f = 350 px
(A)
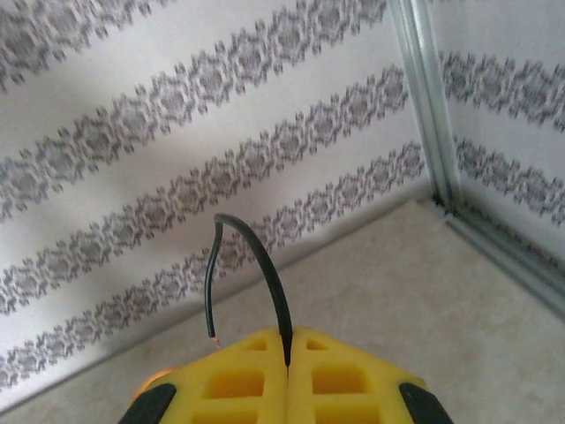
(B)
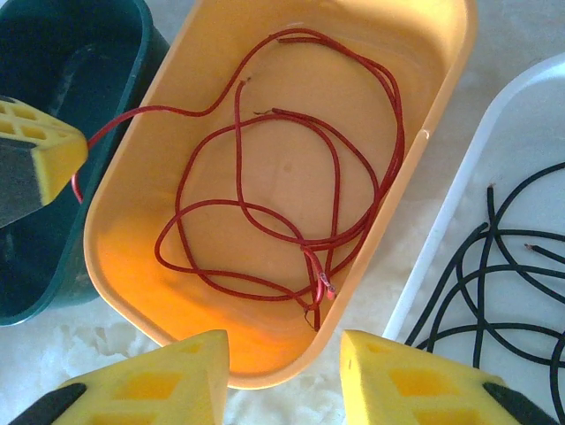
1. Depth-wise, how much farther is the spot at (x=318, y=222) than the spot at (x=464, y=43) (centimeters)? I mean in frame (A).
20.1 centimetres
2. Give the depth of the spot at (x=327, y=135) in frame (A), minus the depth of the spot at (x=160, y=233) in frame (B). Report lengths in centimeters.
28.7 centimetres
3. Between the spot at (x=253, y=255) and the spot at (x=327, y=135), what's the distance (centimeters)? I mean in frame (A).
24.6 centimetres
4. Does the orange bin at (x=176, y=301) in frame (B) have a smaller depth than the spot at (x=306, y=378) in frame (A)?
nope
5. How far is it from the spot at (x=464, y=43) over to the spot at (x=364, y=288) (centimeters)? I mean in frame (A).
35.1 centimetres
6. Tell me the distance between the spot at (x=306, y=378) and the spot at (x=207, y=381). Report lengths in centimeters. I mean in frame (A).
1.9 centimetres
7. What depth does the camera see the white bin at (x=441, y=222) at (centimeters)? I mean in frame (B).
15.3 centimetres
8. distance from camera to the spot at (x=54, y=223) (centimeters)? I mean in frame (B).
30.3 centimetres
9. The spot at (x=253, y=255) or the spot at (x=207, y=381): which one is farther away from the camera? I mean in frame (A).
the spot at (x=253, y=255)
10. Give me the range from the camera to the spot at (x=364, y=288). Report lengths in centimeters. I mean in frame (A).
52.3 centimetres
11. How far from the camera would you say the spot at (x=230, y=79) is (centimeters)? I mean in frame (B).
25.9 centimetres
